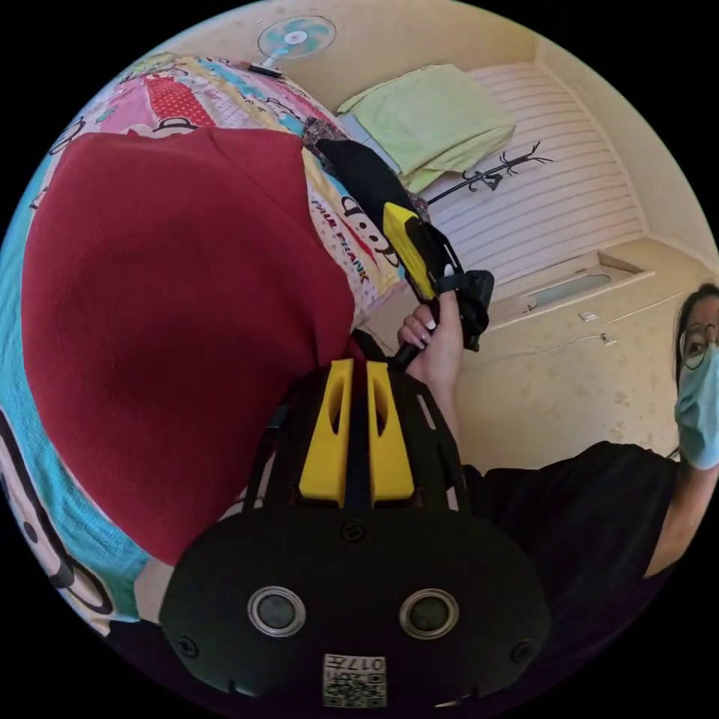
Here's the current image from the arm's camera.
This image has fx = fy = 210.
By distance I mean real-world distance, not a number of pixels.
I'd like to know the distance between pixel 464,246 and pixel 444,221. about 33cm
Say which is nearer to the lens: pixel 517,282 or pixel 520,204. pixel 520,204
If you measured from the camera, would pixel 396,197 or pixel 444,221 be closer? pixel 396,197
